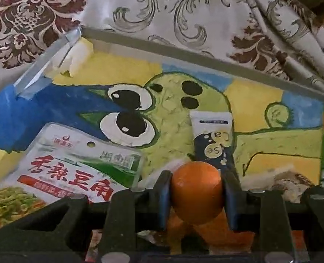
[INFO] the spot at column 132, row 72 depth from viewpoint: 32.7 centimetres.
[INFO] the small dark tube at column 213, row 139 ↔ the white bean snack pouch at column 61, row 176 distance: 14.6 centimetres.
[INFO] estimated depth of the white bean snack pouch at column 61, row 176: 19.9 centimetres.
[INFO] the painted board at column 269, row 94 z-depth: 32.8 centimetres.
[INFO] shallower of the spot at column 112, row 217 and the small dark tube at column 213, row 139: The spot at column 112, row 217.
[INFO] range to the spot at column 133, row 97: 30.3 centimetres.
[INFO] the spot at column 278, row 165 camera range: 26.7 centimetres.
